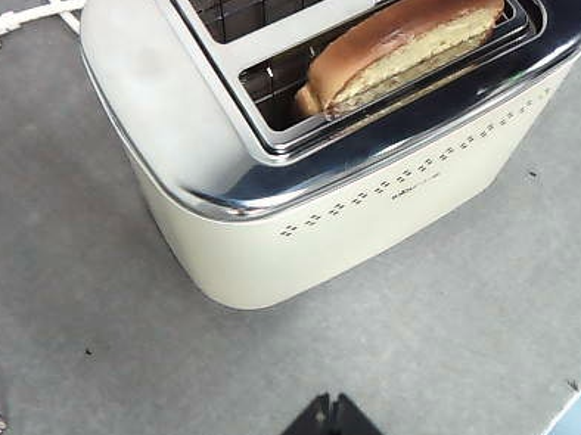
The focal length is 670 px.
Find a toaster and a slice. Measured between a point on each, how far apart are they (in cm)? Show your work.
Toaster: pixel (204, 30), depth ≈ 31.5 cm
Slice: pixel (446, 18), depth ≈ 30.7 cm
Gap across the image ≈ 11.2 cm
Depth gap = 31.5 - 30.7 = 0.8 cm
Total distance = √(gap across the image² + depth gap²) = √(11.2² + 0.8²) = 11.2 cm
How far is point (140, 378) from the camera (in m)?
0.448
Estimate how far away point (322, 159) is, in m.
0.299
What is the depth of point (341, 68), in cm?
30.1
